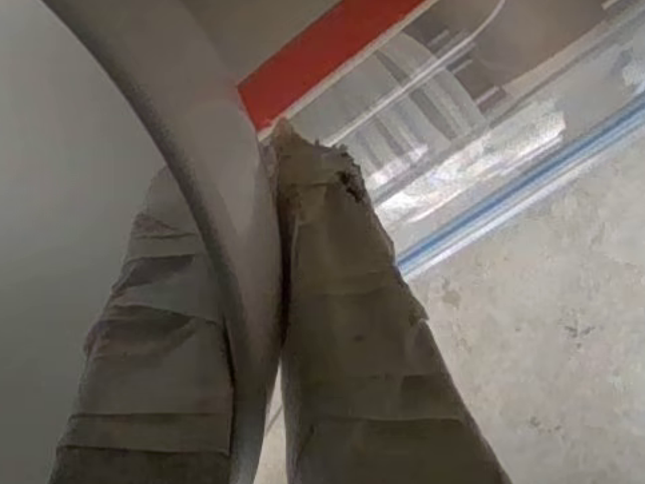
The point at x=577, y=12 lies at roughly 36.3 centimeters from the camera.
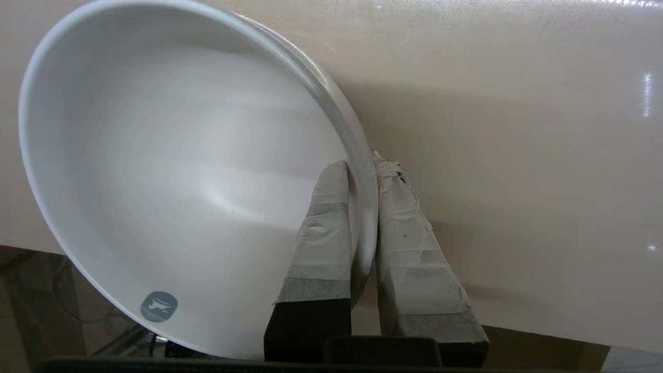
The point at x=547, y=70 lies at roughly 14.6 centimeters from the camera.
